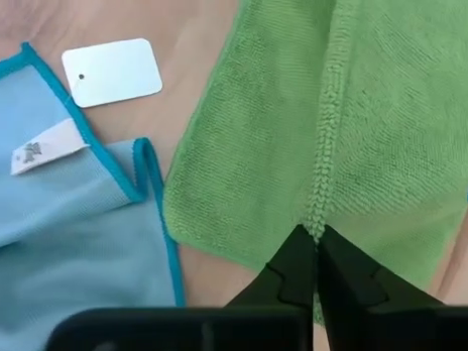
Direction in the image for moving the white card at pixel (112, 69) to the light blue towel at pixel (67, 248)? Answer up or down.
down
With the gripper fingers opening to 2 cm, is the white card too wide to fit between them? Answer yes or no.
yes
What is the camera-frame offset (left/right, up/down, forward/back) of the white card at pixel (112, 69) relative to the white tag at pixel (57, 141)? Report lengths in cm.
right by 1.7, then up by 4.6, then forward by 2.2
